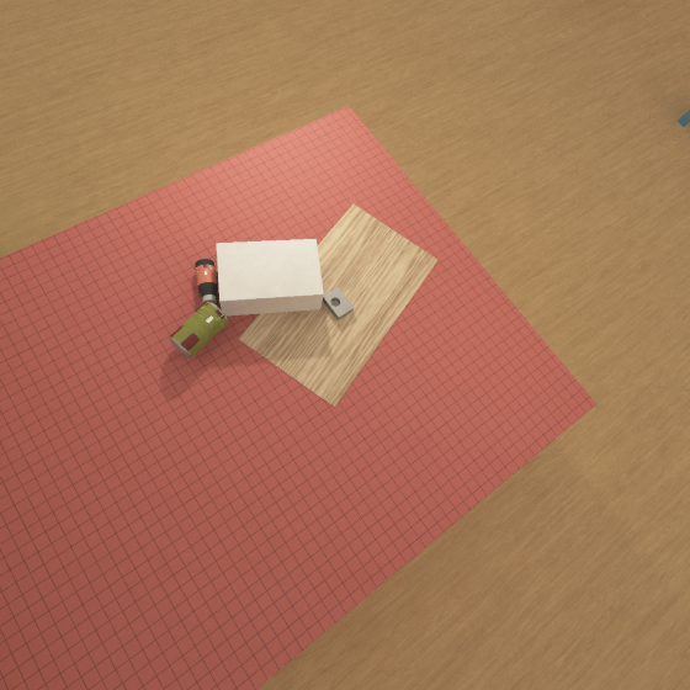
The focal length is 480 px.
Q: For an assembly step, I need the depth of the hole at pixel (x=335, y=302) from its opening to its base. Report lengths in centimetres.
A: 1.6 cm
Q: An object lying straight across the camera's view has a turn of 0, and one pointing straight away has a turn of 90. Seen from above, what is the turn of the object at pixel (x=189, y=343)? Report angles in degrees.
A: 51 deg
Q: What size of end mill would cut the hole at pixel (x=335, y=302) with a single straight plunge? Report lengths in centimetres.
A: 2.4 cm
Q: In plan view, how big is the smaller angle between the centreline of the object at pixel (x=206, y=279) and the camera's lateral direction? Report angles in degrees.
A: 78 deg
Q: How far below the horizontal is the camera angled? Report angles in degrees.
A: 68 deg
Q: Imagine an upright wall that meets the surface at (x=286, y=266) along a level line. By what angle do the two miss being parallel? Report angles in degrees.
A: 90 deg
